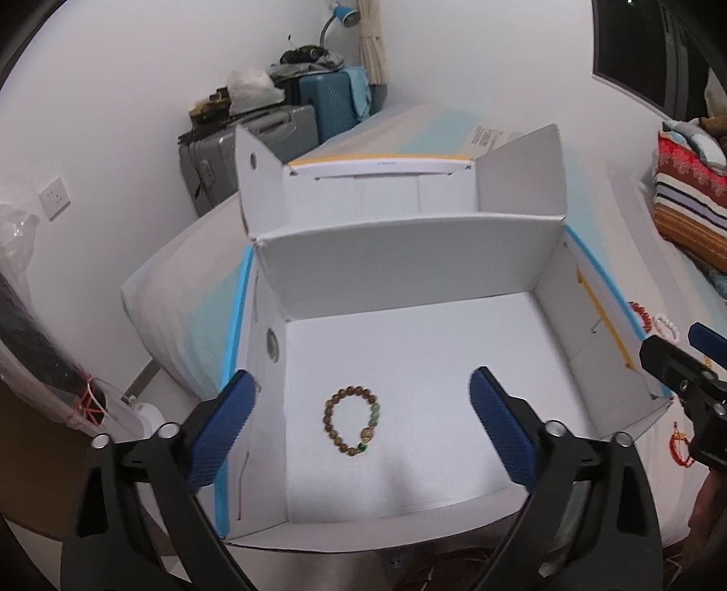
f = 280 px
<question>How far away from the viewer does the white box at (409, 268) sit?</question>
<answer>28.3 centimeters</answer>
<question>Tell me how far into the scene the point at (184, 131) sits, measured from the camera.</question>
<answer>66.6 centimeters</answer>
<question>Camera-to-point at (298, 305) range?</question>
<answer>30.3 centimeters</answer>
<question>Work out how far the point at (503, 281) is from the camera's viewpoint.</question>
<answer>31.3 centimeters</answer>
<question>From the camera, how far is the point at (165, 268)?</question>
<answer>39.3 centimeters</answer>
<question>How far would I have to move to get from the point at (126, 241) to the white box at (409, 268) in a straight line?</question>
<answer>88.1 centimeters</answer>
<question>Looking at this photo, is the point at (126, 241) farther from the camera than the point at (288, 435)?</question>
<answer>Yes</answer>
